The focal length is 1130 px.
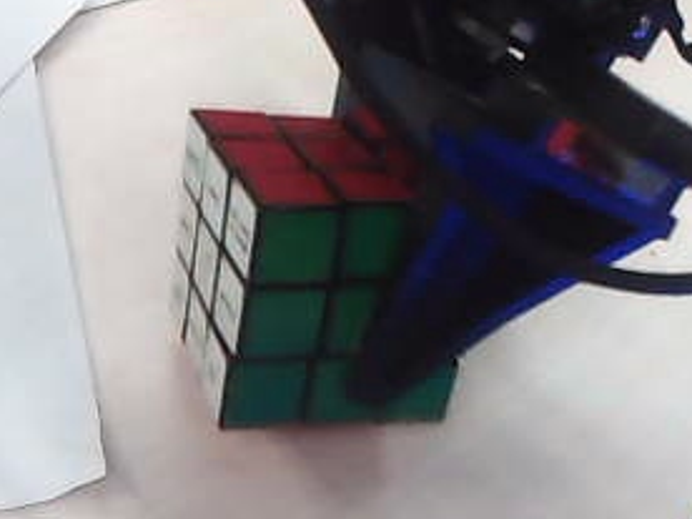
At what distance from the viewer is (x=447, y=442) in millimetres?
306

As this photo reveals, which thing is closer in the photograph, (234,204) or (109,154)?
(234,204)

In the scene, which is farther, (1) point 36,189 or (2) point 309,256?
(1) point 36,189

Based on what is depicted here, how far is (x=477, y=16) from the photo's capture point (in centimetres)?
23.9

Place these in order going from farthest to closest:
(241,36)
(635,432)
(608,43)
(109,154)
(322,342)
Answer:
(241,36) > (109,154) > (635,432) > (322,342) > (608,43)

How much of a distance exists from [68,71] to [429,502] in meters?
0.182

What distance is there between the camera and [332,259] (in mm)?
261

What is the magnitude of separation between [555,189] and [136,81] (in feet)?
0.605

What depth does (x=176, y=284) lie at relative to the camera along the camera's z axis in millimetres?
309

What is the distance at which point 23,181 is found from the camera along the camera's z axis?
1.122 ft

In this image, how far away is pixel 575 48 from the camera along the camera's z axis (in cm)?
23.3

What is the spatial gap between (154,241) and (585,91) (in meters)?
0.154

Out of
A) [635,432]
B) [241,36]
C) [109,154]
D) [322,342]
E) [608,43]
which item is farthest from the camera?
[241,36]

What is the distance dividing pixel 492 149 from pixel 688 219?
17.8 cm

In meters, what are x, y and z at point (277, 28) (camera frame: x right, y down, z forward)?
(-0.024, -0.081, 0.411)

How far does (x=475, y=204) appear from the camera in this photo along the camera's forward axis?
9.35 inches

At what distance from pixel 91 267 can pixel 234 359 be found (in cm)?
7.3

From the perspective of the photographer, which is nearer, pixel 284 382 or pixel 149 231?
pixel 284 382

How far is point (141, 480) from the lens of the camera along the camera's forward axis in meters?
0.284

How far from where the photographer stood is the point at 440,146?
0.233 metres

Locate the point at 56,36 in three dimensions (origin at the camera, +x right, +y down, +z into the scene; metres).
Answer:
(-0.091, -0.072, 0.386)

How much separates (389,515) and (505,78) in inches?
4.73

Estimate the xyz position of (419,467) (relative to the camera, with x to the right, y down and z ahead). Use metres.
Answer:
(0.019, 0.055, 0.299)
